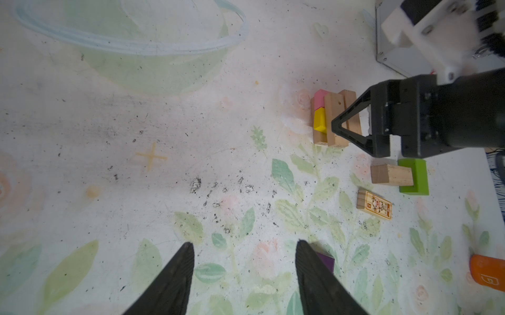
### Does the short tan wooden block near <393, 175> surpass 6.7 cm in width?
No.

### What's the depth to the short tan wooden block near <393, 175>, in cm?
Maybe 29.3 cm.

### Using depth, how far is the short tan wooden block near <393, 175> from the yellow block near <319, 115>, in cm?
Estimated: 16.1 cm.

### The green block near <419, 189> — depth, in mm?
Estimated at 307 mm.

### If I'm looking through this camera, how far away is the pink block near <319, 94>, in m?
Estimated at 0.275 m.

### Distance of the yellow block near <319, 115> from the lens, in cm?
26.7 cm from the camera.

